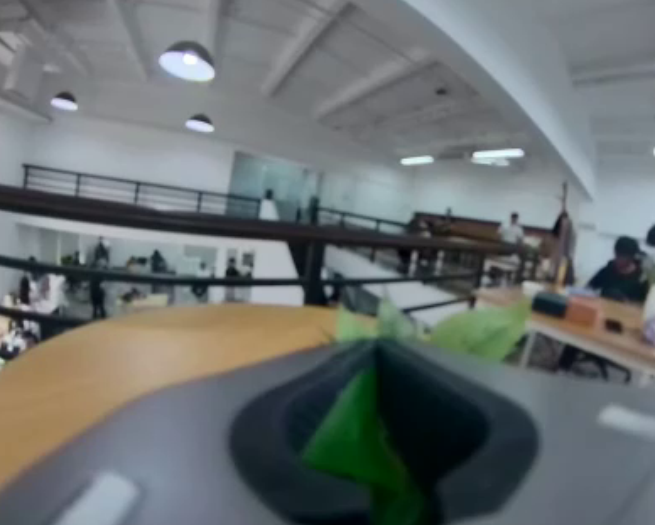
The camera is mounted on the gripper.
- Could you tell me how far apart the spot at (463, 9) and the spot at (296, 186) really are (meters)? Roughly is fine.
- It's about 5.4 m.
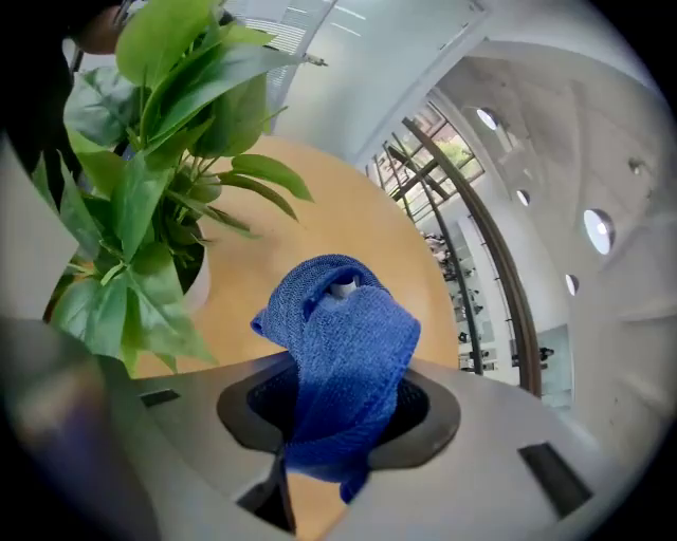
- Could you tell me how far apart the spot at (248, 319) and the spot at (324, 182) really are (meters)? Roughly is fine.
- It's about 0.4 m.
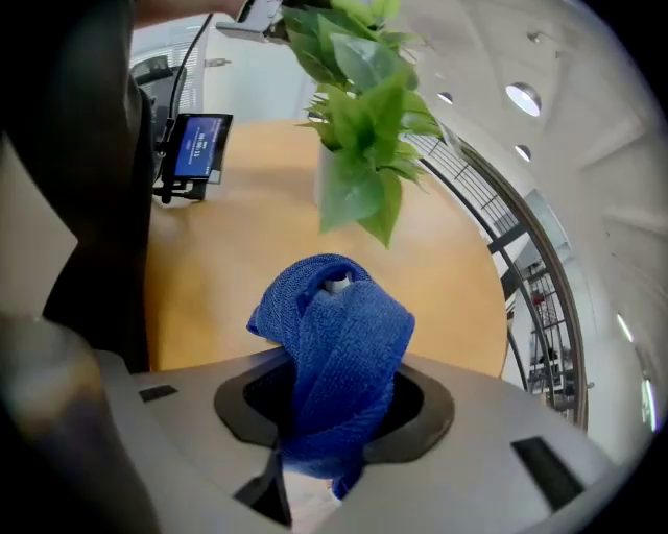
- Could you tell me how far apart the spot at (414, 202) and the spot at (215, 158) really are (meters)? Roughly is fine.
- It's about 0.4 m.
